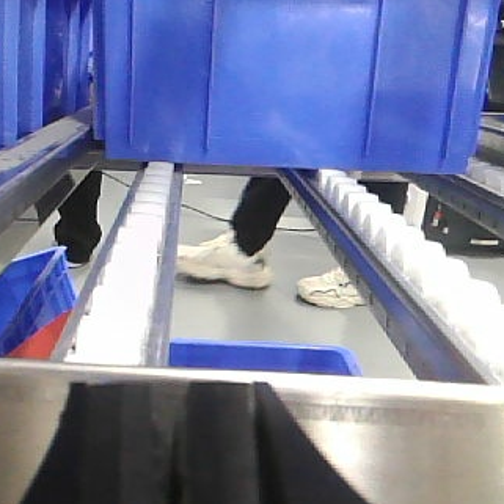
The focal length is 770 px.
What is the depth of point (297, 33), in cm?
64.6
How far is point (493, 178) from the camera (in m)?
0.672
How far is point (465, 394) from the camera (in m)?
0.191
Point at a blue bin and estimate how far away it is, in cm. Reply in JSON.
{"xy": [241, 60], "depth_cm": 65.6}
